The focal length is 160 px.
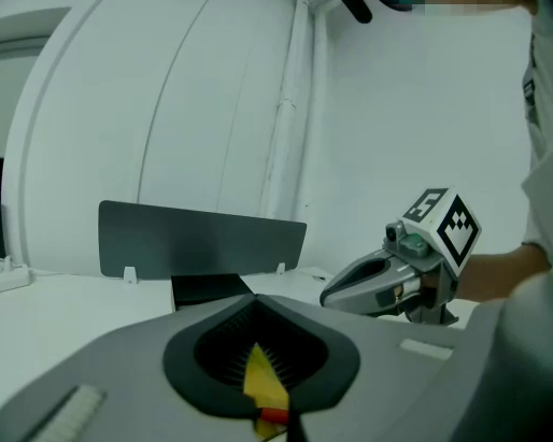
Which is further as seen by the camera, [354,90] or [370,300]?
[354,90]

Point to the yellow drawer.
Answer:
[259,372]

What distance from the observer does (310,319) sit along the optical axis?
7.0cm

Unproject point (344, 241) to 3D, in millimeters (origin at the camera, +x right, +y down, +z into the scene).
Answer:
(364, 109, 844)

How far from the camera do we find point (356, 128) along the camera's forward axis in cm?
80.8

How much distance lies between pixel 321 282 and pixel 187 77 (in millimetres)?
1054

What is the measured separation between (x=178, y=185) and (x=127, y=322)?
45.8 cm

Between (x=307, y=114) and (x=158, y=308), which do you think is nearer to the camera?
(x=158, y=308)

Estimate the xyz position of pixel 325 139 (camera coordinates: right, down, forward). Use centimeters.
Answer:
(30.9, -49.6, 92.2)

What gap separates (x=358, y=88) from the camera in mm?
790

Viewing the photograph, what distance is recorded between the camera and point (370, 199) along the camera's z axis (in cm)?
76.4

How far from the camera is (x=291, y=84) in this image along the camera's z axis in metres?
0.652

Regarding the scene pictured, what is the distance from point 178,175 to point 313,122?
73.7 cm

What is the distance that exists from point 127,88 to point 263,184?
0.674 m

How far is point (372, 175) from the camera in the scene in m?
0.759

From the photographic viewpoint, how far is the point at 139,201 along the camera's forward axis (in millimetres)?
440

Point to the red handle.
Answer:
(274,413)

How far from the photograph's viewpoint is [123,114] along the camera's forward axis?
33.5cm

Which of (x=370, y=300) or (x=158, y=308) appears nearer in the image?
(x=370, y=300)
